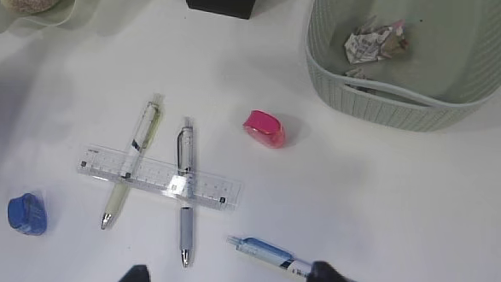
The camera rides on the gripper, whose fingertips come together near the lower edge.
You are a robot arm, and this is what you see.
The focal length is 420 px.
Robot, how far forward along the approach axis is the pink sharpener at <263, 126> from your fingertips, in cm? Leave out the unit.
26.6

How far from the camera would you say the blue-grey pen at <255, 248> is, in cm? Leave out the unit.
37.8

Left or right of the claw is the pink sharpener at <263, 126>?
right

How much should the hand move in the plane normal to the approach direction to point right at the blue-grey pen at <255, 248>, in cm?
right: 3.1, then down: 13.3

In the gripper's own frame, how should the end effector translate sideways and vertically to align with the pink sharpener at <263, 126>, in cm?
right: 3.9, then down: 3.3

